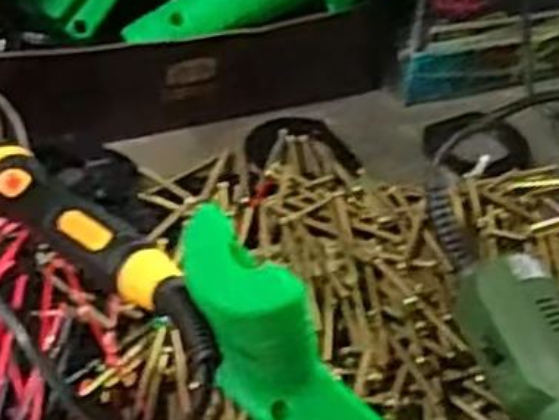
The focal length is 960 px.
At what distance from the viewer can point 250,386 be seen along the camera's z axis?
1.007 ft

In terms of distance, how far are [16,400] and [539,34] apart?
0.37 metres

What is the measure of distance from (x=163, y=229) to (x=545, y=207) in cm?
19.3

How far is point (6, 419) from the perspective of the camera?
32.8 centimetres

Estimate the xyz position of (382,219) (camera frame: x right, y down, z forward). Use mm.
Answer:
(48, 4, 444)

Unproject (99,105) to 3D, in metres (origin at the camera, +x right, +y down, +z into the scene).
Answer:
(-0.091, -0.053, 0.486)

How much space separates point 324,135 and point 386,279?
129mm

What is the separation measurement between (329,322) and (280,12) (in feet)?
0.59

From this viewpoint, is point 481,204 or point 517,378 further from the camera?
point 481,204

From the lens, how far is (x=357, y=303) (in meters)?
0.40

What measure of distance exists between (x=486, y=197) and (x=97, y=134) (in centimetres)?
19.8

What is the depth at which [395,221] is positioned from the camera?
0.44 meters

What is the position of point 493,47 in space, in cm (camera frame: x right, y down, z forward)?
(12.2, -9.3, 54.3)

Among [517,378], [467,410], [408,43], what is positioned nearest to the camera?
[517,378]

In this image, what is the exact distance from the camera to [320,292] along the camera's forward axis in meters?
0.40

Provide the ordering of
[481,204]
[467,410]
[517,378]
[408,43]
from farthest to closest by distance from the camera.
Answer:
1. [408,43]
2. [481,204]
3. [467,410]
4. [517,378]

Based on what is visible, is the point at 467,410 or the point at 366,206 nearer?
the point at 467,410

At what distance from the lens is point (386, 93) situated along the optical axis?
1.836ft

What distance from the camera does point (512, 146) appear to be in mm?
519

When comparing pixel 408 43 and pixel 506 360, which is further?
pixel 408 43

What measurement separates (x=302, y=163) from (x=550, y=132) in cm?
15.0

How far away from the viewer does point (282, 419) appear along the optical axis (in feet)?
1.00

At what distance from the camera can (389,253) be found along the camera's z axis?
42.1 centimetres
